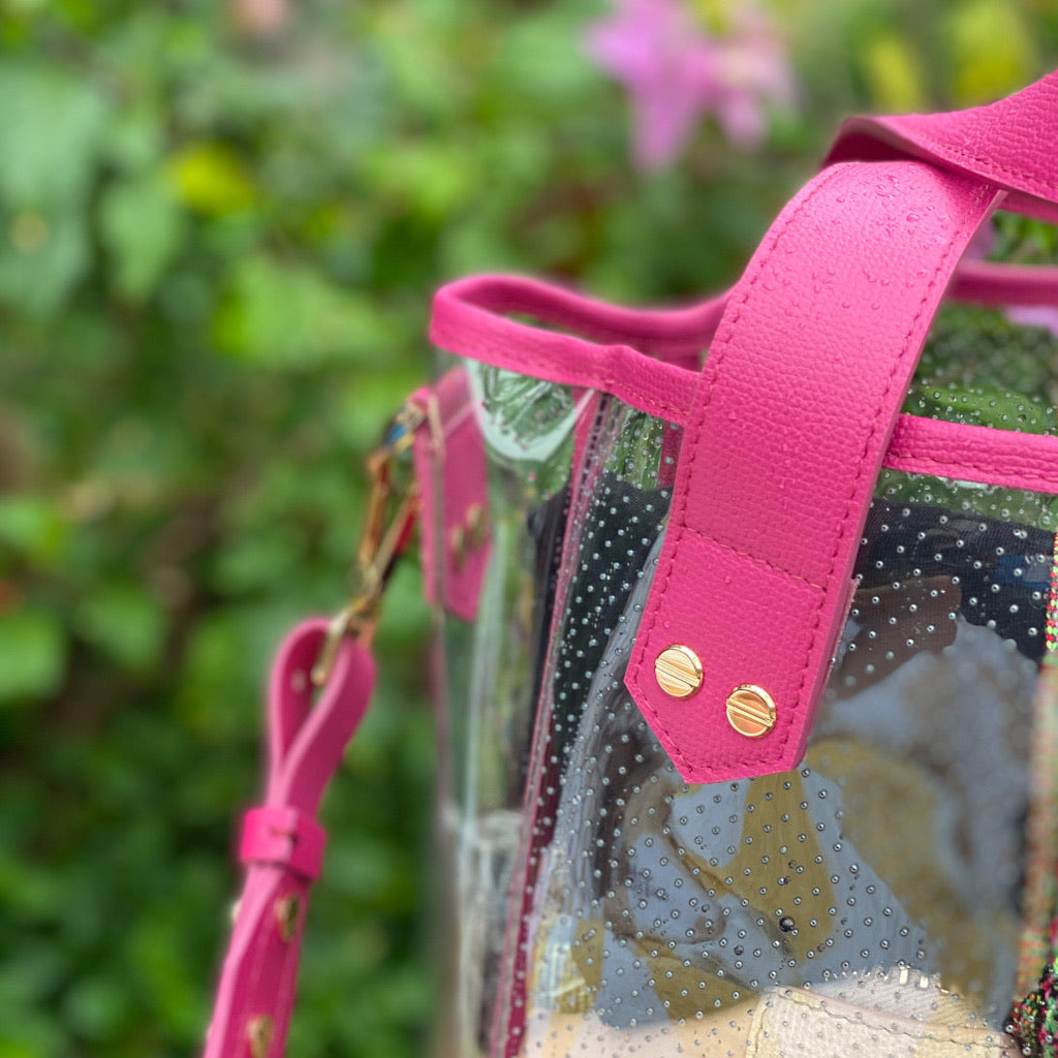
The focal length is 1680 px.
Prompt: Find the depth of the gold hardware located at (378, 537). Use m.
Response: 0.32

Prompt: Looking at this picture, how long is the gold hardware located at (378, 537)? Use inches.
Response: 2

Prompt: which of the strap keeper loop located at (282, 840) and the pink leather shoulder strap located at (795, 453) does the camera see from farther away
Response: strap keeper loop

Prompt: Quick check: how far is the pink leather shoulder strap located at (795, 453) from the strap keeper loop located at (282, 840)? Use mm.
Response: 121

